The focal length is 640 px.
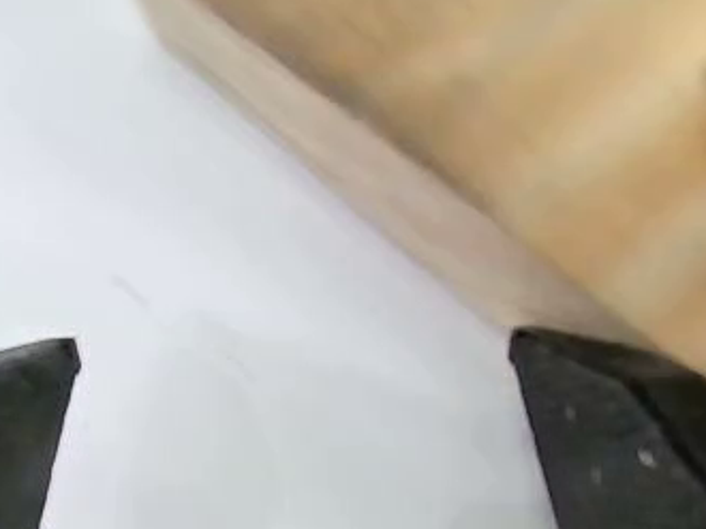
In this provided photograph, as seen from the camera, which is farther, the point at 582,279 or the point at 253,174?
the point at 253,174

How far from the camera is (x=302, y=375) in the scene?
0.114 m

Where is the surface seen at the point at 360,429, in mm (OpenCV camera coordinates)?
(1, 28, 108)

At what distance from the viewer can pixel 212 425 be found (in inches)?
4.30

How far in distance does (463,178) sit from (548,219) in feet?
0.048

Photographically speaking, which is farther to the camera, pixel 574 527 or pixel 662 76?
pixel 662 76

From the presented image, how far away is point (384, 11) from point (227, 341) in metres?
0.071

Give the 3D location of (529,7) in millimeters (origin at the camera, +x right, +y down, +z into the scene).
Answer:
(31, -46, 128)

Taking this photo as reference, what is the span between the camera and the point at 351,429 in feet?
0.355

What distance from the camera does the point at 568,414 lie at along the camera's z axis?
0.082 m

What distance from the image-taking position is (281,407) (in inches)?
4.36

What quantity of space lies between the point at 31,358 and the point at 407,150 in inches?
2.73

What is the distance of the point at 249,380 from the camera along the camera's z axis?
0.114 m

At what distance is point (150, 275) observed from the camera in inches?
5.03

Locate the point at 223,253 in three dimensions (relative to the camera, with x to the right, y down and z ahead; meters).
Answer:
(-0.026, -0.002, 0.129)

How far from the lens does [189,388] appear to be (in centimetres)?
11.3

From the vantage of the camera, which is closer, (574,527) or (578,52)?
(574,527)

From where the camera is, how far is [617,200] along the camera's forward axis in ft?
0.342

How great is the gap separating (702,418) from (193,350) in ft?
0.265

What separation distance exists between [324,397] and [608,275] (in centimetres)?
4.7
